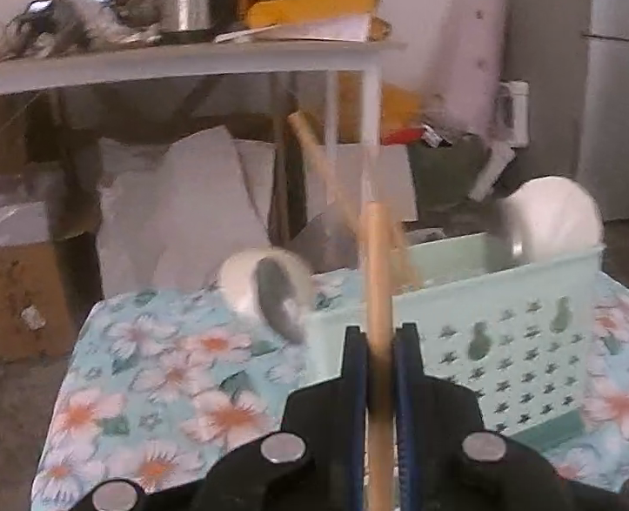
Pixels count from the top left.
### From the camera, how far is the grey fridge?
Looking through the camera, the grey fridge is about 1.53 m away.

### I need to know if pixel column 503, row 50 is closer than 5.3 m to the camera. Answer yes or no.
yes

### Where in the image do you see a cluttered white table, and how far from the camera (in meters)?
column 127, row 66, 0.85 m

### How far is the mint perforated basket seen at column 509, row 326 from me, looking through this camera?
The distance from the camera to the mint perforated basket seen at column 509, row 326 is 0.28 m.

